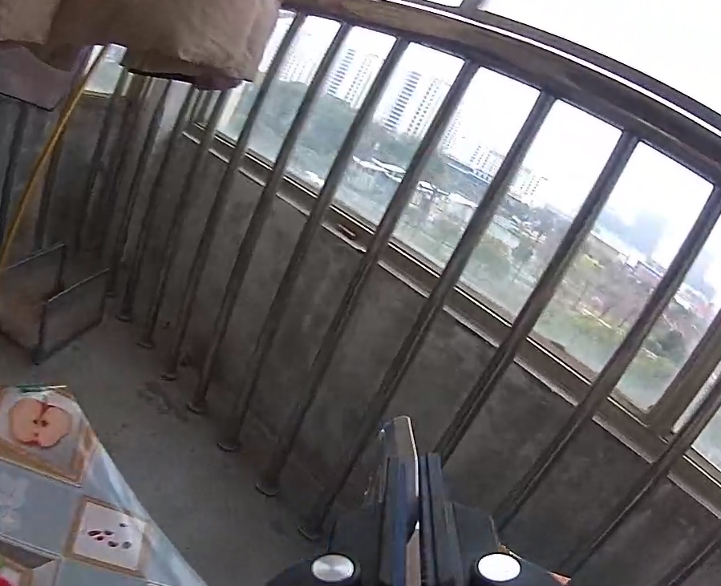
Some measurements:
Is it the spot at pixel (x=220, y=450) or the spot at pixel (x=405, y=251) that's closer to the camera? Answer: The spot at pixel (x=405, y=251)
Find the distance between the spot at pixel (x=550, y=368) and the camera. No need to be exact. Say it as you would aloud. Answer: Eight hundred ten millimetres
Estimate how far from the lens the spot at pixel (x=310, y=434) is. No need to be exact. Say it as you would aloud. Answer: One thousand sixty-six millimetres
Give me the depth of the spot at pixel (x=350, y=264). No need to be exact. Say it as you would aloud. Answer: Nine hundred ninety millimetres
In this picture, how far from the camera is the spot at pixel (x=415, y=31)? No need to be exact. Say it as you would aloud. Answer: Seven hundred eighty-two millimetres
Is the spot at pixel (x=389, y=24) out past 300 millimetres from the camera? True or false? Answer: True
